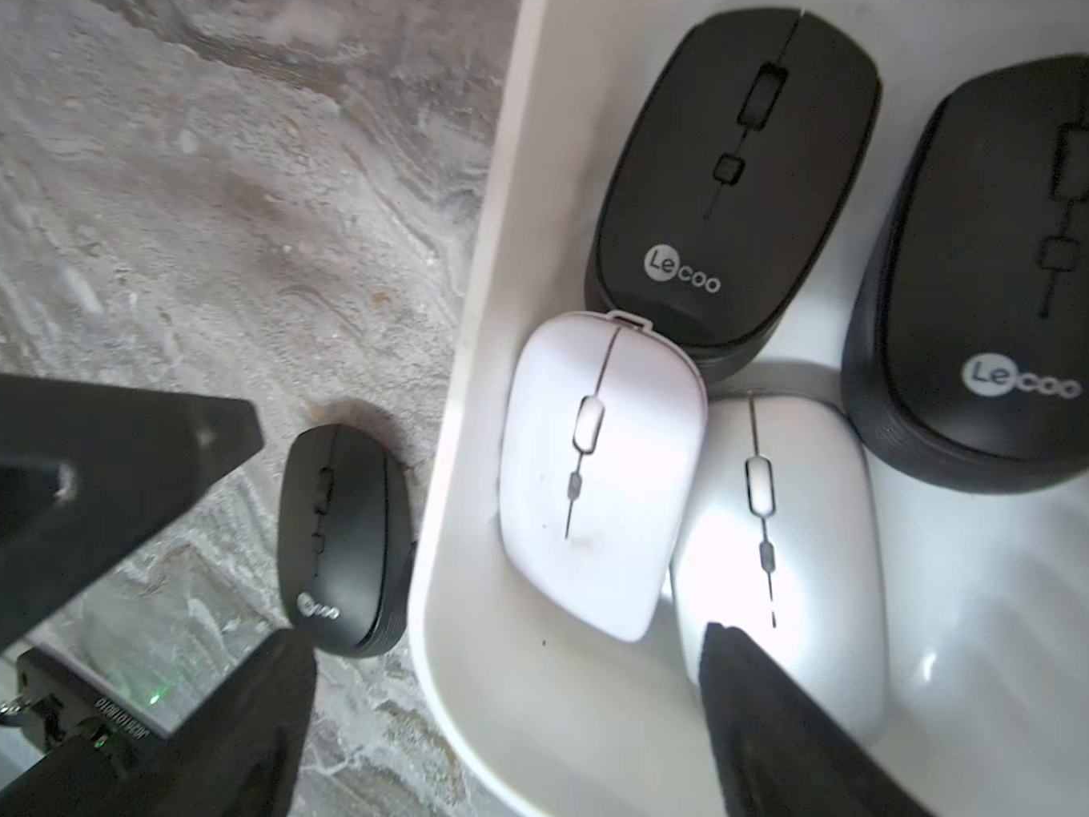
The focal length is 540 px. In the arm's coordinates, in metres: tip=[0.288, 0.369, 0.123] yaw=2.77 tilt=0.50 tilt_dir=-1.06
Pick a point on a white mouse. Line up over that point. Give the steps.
White mouse: at (596, 473)
Where the gripper would land: (603, 505)
Gap right in the image: about -0.002 m
Gap up in the image: about 0.010 m
Image right, in the arm's axes = (cos(yaw), sin(yaw)) = (cos(2.77), sin(2.77)) = (-0.932, 0.363)
Image up, in the arm's axes = (-sin(yaw), cos(yaw)) = (-0.363, -0.932)
Move = gap right * image right + gap up * image up = -0.002 * (-0.932, 0.363) + 0.010 * (-0.363, -0.932) = (-0.002, -0.010) m
New position = tip + move = (0.288, 0.369) + (-0.002, -0.010) = (0.286, 0.359) m
Length of the move = sqrt((-0.002)^2 + (-0.010)^2) = 0.010 m
Lined up before moving (within 0.02 m)? 0.010 < 0.02, so yes
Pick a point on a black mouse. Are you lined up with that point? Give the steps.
Black mouse: at (343, 540)
Where the gripper would land: (603, 505)
Gap right in the image: about -0.107 m
Gap up in the image: about -0.039 m
Image right, in the arm's axes = (cos(yaw), sin(yaw)) = (cos(2.77), sin(2.77)) = (-0.932, 0.363)
Image up, in the arm's axes = (-sin(yaw), cos(yaw)) = (-0.363, -0.932)
Move = gap right * image right + gap up * image up = -0.107 * (-0.932, 0.363) + (-0.039) * (-0.363, -0.932) = (0.114, -0.002) m
New position = tip + move = (0.288, 0.369) + (0.114, -0.002) = (0.402, 0.367) m
Length of the move = sqrt(0.114^2 + (-0.002)^2) = 0.114 m
Lined up (within 0.02 m)? 0.114 >= 0.02, so no
